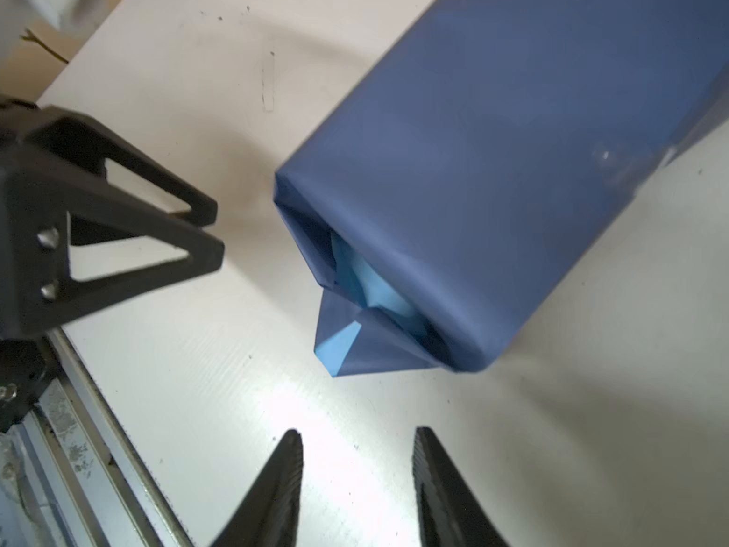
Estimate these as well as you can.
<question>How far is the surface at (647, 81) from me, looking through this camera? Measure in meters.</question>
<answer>0.119 meters</answer>
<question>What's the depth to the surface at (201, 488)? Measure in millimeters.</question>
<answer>198 millimeters</answer>
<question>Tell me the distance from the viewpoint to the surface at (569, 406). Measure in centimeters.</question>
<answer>16.2 centimeters</answer>
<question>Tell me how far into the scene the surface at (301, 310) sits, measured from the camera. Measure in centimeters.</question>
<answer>21.5 centimeters</answer>
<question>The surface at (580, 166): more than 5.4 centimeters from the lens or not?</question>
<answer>Yes</answer>
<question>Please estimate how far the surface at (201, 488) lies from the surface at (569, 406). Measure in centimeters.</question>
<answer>21.9 centimeters</answer>
